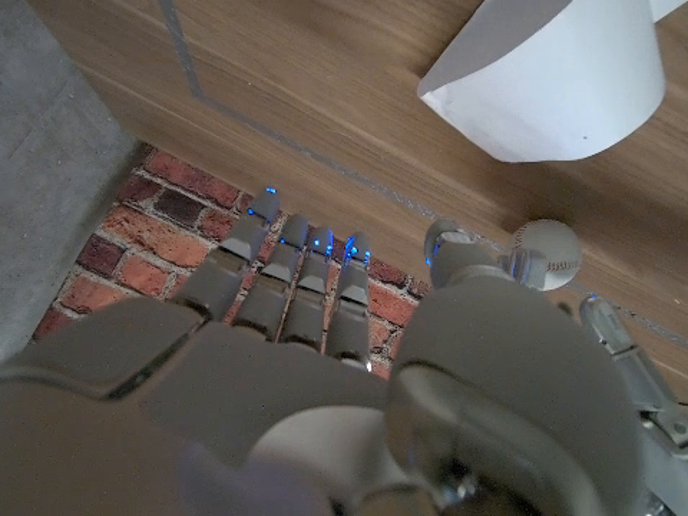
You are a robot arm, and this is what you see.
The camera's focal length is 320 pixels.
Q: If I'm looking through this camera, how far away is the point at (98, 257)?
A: Depth: 22.9 in.
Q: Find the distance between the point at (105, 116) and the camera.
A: The camera is 22.7 in from the point at (105, 116).
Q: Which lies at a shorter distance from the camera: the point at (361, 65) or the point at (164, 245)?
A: Should be the point at (361, 65).
